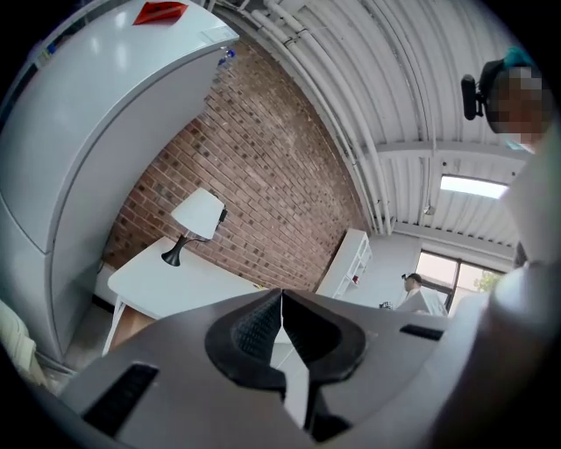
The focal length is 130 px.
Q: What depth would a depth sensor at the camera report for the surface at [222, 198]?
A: 0.87 metres
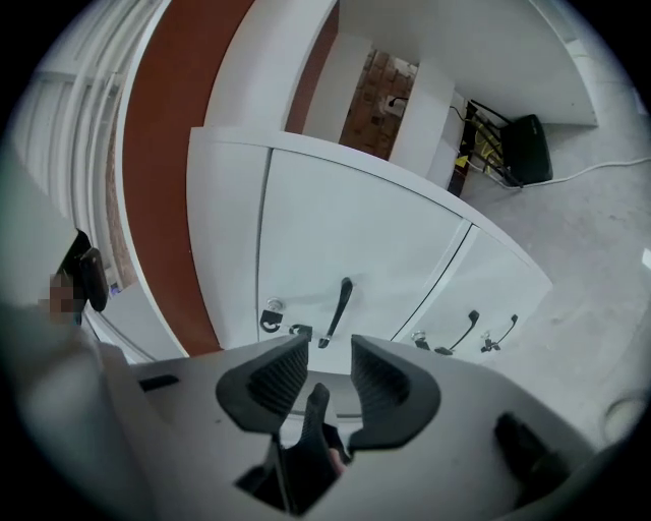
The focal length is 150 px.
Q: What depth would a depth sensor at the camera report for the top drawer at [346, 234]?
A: 0.13 metres
